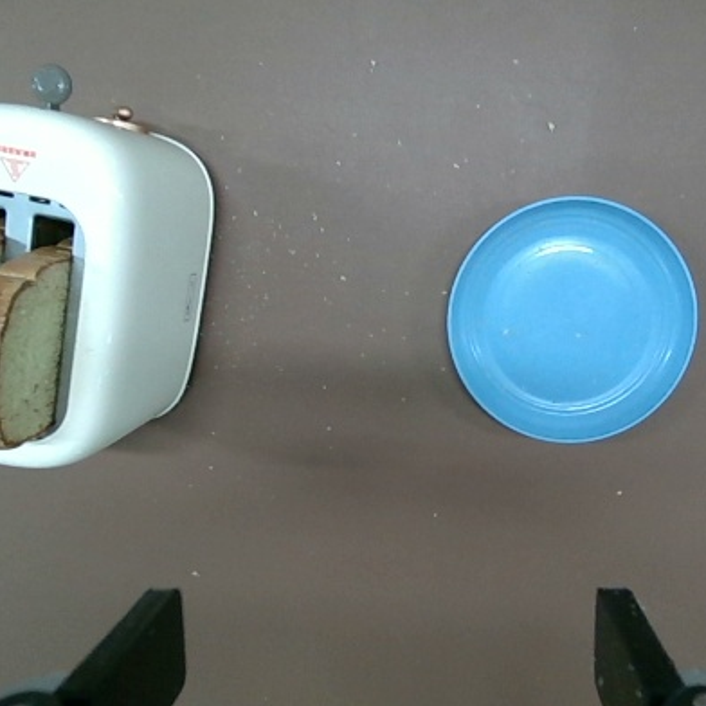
estimated width of the blue plate at <571, 314>: 20 cm
the blue plate at <571, 314> distance from lens: 57 cm
